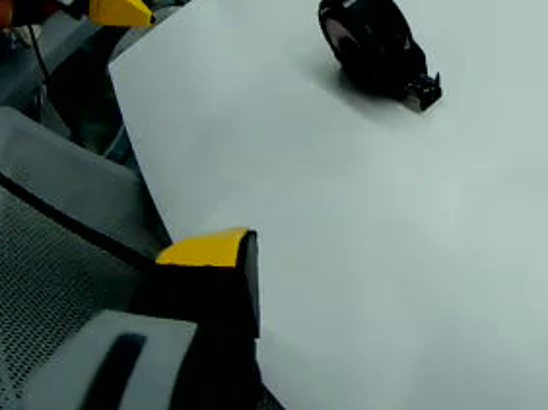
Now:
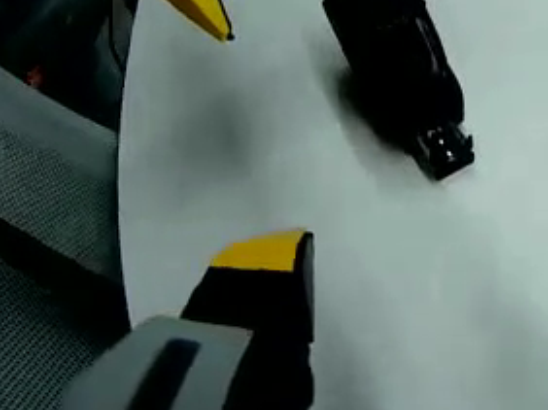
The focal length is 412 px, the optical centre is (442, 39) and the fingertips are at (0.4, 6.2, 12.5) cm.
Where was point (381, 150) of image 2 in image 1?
[375, 104]
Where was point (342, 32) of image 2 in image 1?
[333, 36]
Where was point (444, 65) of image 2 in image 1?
[412, 42]
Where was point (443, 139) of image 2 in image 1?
[419, 84]
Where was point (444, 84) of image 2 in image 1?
[413, 47]
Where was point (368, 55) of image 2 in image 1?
[356, 47]
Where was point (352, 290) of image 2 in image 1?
[375, 219]
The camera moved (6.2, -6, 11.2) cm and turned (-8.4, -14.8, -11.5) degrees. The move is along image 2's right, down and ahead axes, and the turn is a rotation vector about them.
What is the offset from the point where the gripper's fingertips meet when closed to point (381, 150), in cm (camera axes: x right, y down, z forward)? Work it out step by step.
Match in image 1: (375, 104)
Lens distortion: small
With the camera's turn undone = (375, 104) rotated by (8.4, 14.8, 11.5) degrees = (476, 39)
Parallax in y = 39 − 150 = -111 px
Pixels from centre = 39 − 39 = 0 px
Depth = (focal length × move down − pixels from centre × move ahead) ÷ parallax = (412 × (-6) − 0 × 11.2) ÷ (-111) = (-2472 − 0) ÷ (-111) = -2472 ÷ (-111) = 22.3 cm
Right of the camera ≈ -3.4 cm
Down from the camera ≈ 6.2 cm
From the fingertips = (right, down, depth) − fingertips = (-3.4, 6.2, 22.3) − (0.4, 6.2, 12.5) = (-3.8, 0.0, 9.8) cm
Between the fingers? no
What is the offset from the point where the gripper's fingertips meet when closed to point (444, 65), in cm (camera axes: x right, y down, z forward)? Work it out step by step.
Match in image 1: (412, 42)
Lens distortion: small
With the camera's turn undone = (412, 42) rotated by (8.4, 14.8, 11.5) degrees = (525, -14)
Parallax in x = 525 − 444 = 81 px
Pixels from centre = 525 − 442 = 83 px
Depth = (focal length × move right − pixels from centre × move ahead) ÷ parallax = (412 × 6.2 − 83 × 11.2) ÷ 81 = (2554.4 − 929.6) ÷ 81 = 1624.8 ÷ 81 = 20.1 cm
Right of the camera = (x − centre x) × depth ÷ focal length = (444 − 442) × 20.1 ÷ 412 = 0.1 cm
Down from the camera = (y − centre y) × depth ÷ focal length = (65 − 39) × 20.1 ÷ 412 = 1.3 cm
From the fingertips = (right, down, depth) − fingertips = (0.1, 1.3, 20.1) − (0.4, 6.2, 12.5) = (-0.3, -4.9, 7.6) cm
Between the fingers? no
